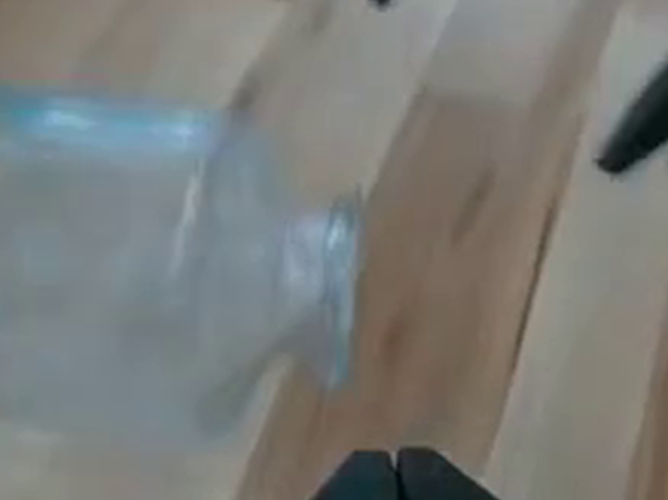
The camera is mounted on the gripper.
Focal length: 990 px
Question: Assess if pixel [581, 10] is at a larger distance from the camera than pixel [629, 437].
Answer: Yes

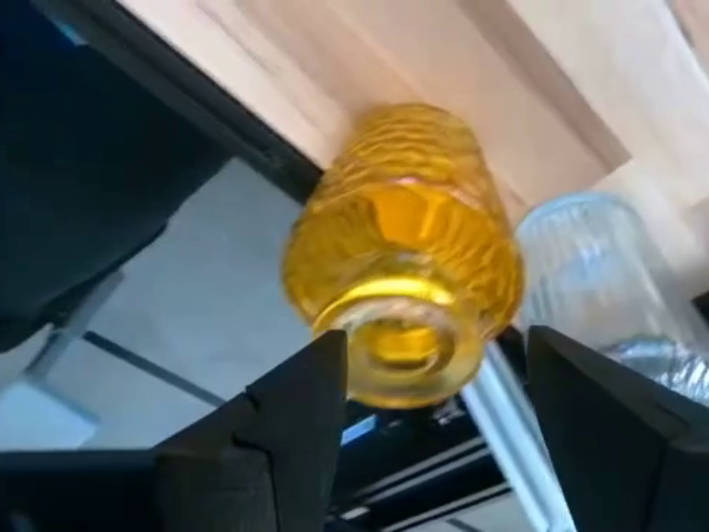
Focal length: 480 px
Question: Assess if pixel [585, 95] is at a larger distance from the camera than pixel [381, 382].
Answer: Yes

